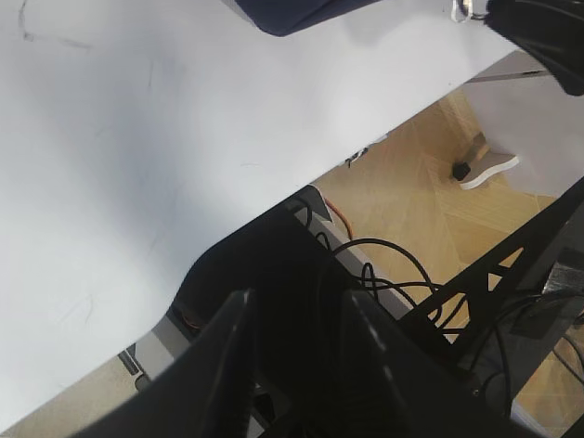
How far do you reckon pixel (14, 321) is from pixel (393, 301), in centimetres? Number only. Answer: 54.5
How far do you reckon pixel (32, 114) is from pixel (243, 192), in centimetres? Number only. Answer: 12.5
How far do you reckon pixel (517, 205) is from pixel (564, 134), in centimetres? Number only. Answer: 46.3
How far away does pixel (564, 134) sit from the point where this was shot, in centimetres? Number only. Answer: 113.4
Pixel (243, 192) closer than pixel (393, 301)? Answer: yes
